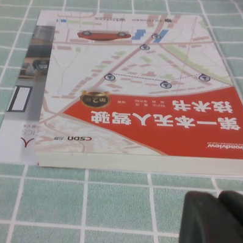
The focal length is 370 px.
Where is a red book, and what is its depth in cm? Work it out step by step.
Position in the image: (146, 105)
Edges: (45, 87), (239, 97)
Apparent size = √((239 − 45)² + (97 − 87)²) = 194 px
True size ≈ 18.1 cm
Depth = focal length × true size / apparent size = 370 × 18.1 / 194 = 34.5 cm
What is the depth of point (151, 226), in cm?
26.3
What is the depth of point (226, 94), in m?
0.346
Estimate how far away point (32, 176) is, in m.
0.302
